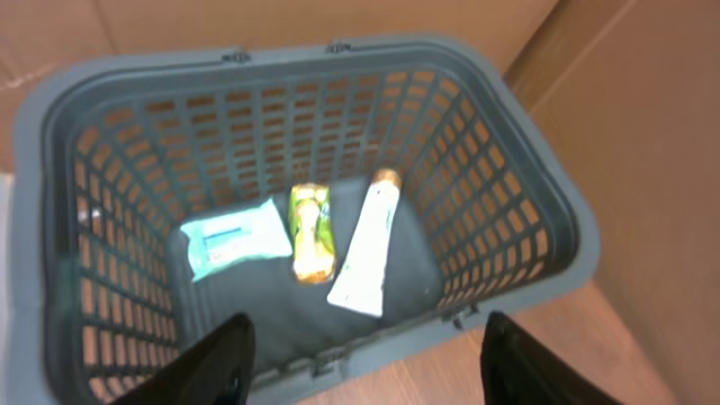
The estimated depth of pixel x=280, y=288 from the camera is 19 inches.
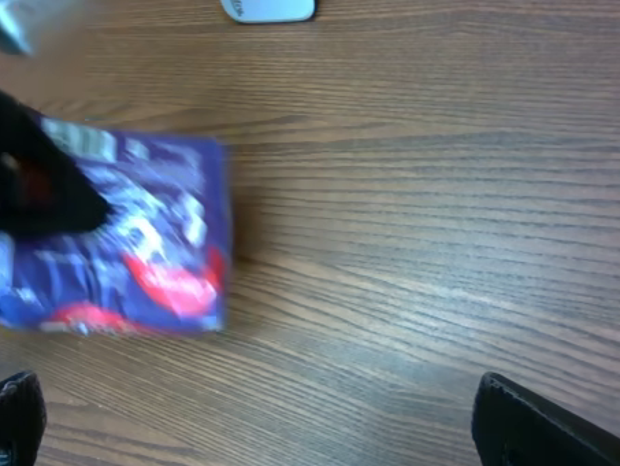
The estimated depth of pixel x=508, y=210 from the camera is 13 inches.
